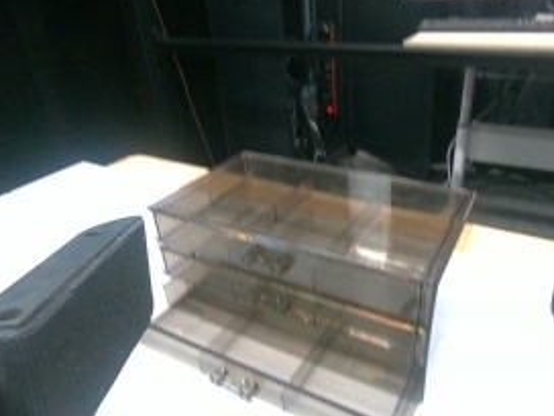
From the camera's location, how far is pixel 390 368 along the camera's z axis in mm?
309

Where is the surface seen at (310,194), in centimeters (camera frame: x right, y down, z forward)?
(3.2, -1.2, 41.0)

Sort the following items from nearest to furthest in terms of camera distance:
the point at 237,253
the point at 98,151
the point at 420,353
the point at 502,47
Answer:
the point at 420,353, the point at 237,253, the point at 502,47, the point at 98,151

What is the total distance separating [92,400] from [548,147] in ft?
5.87

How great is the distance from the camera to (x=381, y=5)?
1920mm

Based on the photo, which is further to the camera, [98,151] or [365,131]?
[365,131]

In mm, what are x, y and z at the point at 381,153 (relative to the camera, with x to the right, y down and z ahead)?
(535, -275, 2225)

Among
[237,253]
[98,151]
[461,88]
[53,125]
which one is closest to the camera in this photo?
[237,253]

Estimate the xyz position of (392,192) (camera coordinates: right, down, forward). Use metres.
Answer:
(0.097, -0.013, 0.367)

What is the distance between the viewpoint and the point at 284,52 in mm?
1224

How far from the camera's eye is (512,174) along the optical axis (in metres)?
2.10

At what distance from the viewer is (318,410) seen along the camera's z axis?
0.901ft

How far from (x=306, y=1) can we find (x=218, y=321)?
74.71 inches

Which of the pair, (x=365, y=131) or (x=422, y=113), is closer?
(x=422, y=113)

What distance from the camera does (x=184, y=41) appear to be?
4.466 ft

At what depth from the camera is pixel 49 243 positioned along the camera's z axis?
51.9 cm

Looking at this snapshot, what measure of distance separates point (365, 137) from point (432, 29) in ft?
3.09

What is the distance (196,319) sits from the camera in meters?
0.38

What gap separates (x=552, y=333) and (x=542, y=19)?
140.2 centimetres

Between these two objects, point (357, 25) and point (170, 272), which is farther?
point (357, 25)

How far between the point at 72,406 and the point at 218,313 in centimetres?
32.6

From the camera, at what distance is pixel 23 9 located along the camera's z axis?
3.514 feet

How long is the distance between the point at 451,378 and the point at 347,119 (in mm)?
2130
